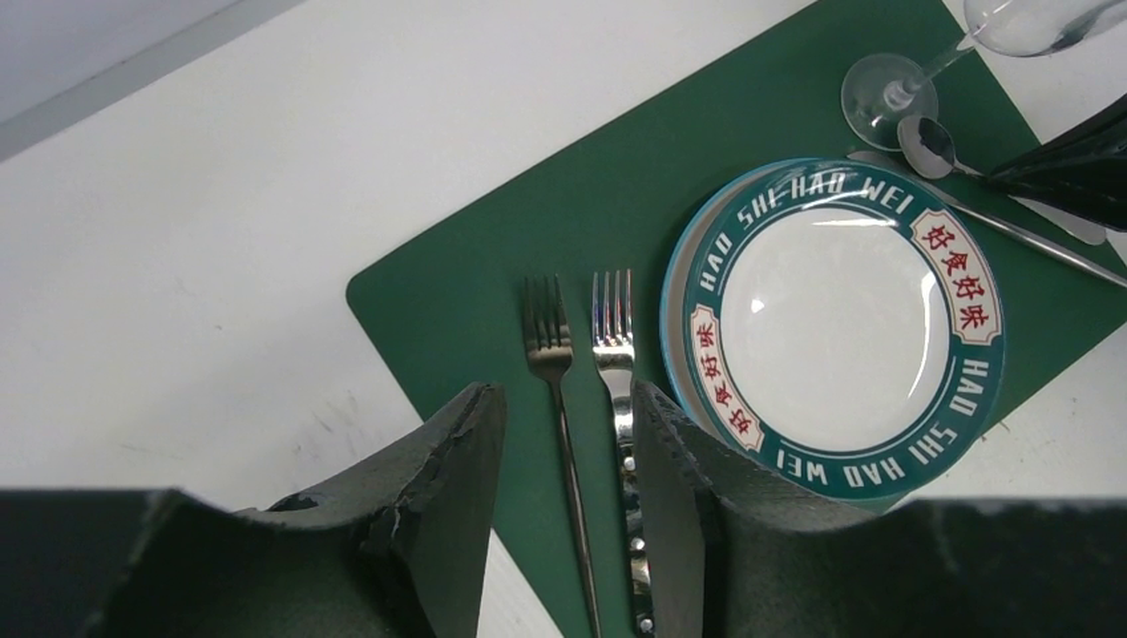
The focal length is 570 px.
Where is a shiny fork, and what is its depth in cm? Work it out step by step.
Pixel: (612, 313)
Endpoints: (609, 273), (629, 574)
Apparent size = sqrt((629 - 609)**2 + (574 - 273)**2) = 302 px
Real size ~ 18.0 cm
Distance = focal length * real size / apparent size = 570 * 18.0 / 302 = 34.0 cm
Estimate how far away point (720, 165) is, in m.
0.36
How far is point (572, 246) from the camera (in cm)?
34.7
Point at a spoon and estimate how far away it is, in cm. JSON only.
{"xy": [921, 133], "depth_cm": 36.6}
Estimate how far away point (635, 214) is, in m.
0.35
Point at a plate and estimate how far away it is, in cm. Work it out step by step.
Pixel: (835, 332)
Endpoints: (684, 237), (991, 409)
Apparent size = sqrt((991 - 684)**2 + (409 - 237)**2) = 352 px
Real size ~ 21.0 cm
Distance = focal length * real size / apparent size = 570 * 21.0 / 352 = 34.0 cm
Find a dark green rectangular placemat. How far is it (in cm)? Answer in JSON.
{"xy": [589, 215], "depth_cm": 35.0}
